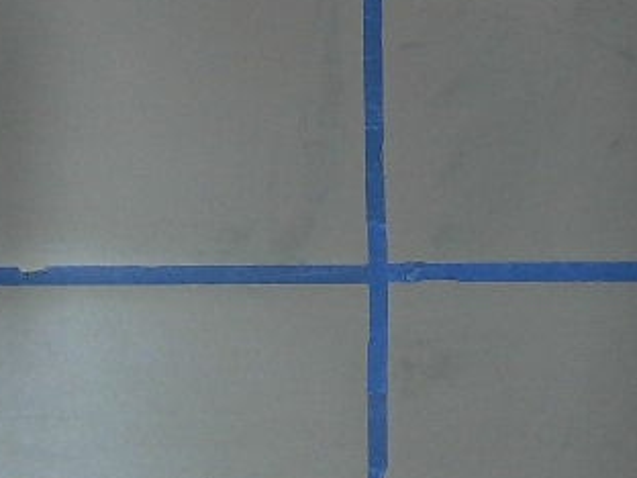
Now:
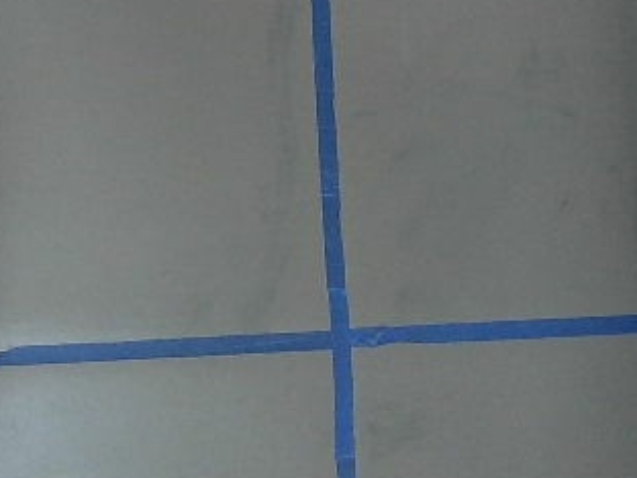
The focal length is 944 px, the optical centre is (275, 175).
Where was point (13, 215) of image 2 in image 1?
[53, 135]
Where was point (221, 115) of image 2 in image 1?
[266, 42]
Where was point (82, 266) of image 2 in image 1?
[121, 189]
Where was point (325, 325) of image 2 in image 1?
[363, 259]
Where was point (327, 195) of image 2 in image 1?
[371, 127]
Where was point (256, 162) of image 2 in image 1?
[299, 91]
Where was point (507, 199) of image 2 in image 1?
[555, 139]
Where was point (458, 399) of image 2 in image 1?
[494, 339]
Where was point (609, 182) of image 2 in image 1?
out of view
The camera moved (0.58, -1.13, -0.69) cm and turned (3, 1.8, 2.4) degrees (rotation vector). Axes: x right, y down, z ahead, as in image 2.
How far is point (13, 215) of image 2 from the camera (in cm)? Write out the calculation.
Same point in image 1: (53, 135)
Lens distortion: small
Without the rotation = (53, 135) rotated by (-3, -1.8, -2.4) degrees = (21, 194)
Shift in y = 194 - 215 = -21 px
Pixels from centre = 194 - 175 = 19 px
Depth = (focal length * move down - pixels from centre * move ahead) / shift = (944 * (-1.13) - 19 * (-0.69)) / (-21) = (-1066.72 - (-13.11)) / (-21) = -1053.61 / (-21) = 50.2 cm
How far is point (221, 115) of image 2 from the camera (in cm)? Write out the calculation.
Same point in image 1: (266, 42)
Lens distortion: small
Without the rotation = (266, 42) rotated by (-3, -1.8, -2.4) degrees = (232, 93)
Shift in y = 93 - 115 = -22 px
Pixels from centre = 93 - 175 = -82 px
Depth = (focal length * move down - pixels from centre * move ahead) / shift = (944 * (-1.13) - (-82) * (-0.69)) / (-22) = (-1066.72 - 56.58) / (-22) = -1123.3 / (-22) = 51.1 cm
